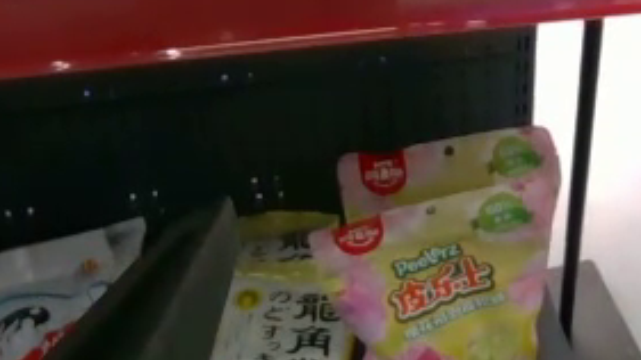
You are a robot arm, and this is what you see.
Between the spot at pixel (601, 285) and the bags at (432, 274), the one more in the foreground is the bags at (432, 274).
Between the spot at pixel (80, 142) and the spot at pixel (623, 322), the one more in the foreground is the spot at pixel (80, 142).
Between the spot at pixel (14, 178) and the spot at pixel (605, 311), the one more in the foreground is the spot at pixel (14, 178).
